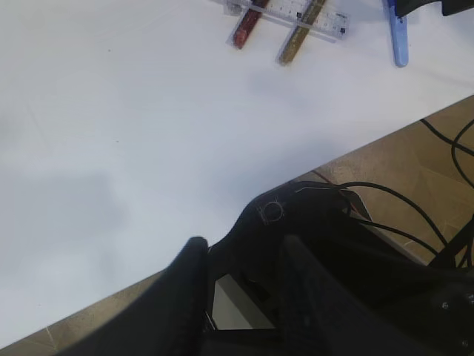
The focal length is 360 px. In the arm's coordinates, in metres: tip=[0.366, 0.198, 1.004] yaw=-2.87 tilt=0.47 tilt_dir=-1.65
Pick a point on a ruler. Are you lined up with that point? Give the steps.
Ruler: pixel (331, 22)
Going straight down, the gripper lands at: (198, 215)
Offset right in the image ≈ 0.138 m
Offset up in the image ≈ 0.204 m
Image right, in the arm's axes = (cos(yaw), sin(yaw)) = (cos(-2.87), sin(-2.87)) = (-0.963, -0.268)
Image up, in the arm's axes = (-sin(yaw), cos(yaw)) = (0.268, -0.963)
Move = offset right × image right + offset up × image up = 0.138 × (-0.963, -0.268) + 0.204 × (0.268, -0.963) = (-0.078, -0.233) m
New position = tip + move = (0.366, 0.198) + (-0.078, -0.233) = (0.288, -0.035) m
Distance to move = √((-0.078)² + (-0.233)²) = 0.246 m
Lined up (within 0.02 m)? 0.246 ≥ 0.02, so no
